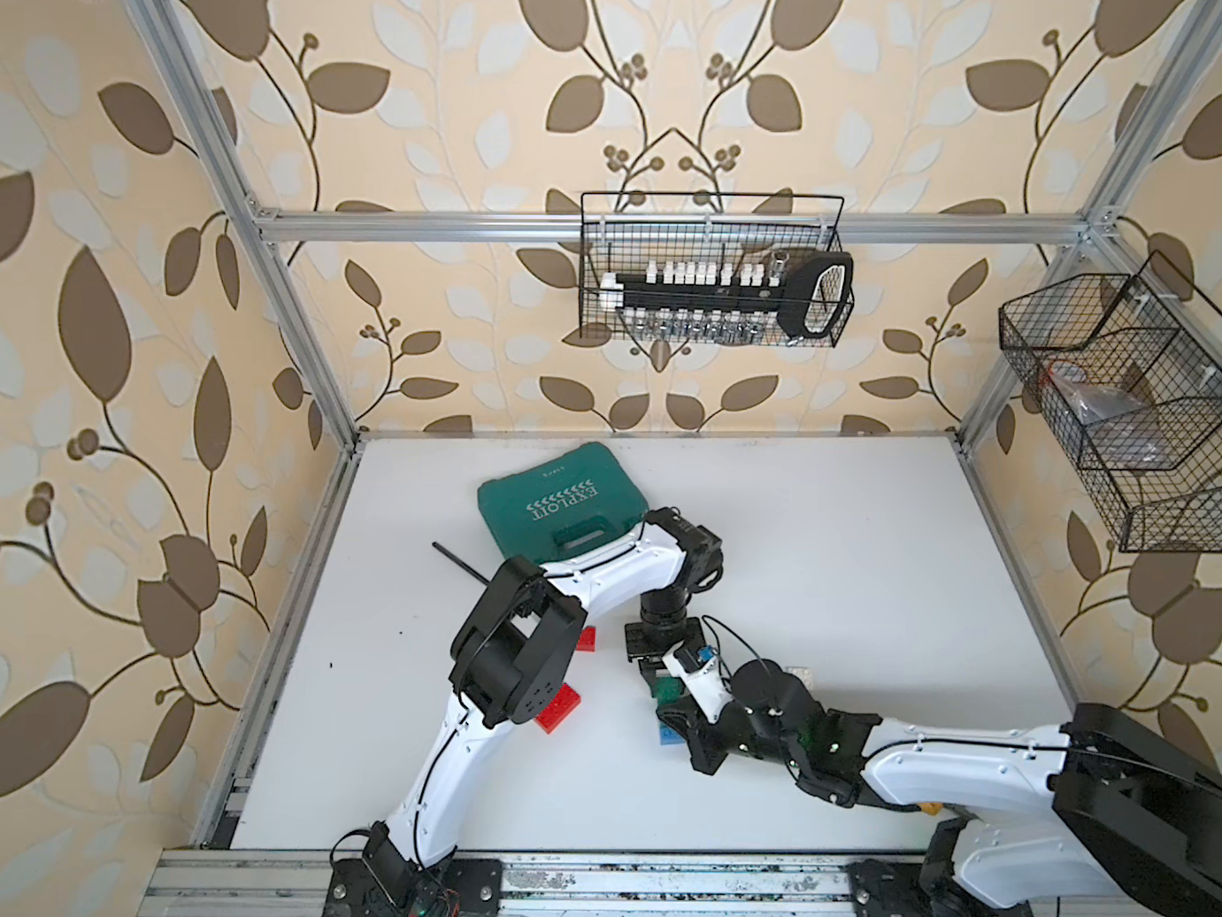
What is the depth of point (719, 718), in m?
0.737
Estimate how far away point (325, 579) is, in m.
1.048
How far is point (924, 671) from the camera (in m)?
0.933
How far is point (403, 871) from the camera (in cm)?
63.9
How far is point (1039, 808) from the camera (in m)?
0.480
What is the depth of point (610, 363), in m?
1.141
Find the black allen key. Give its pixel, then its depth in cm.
(480, 577), 103.5 cm
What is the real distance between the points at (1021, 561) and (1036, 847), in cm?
68.4
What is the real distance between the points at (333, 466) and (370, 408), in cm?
13.4
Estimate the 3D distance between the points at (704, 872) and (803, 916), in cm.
11.8
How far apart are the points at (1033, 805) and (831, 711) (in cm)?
21.5
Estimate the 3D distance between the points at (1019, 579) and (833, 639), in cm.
36.5
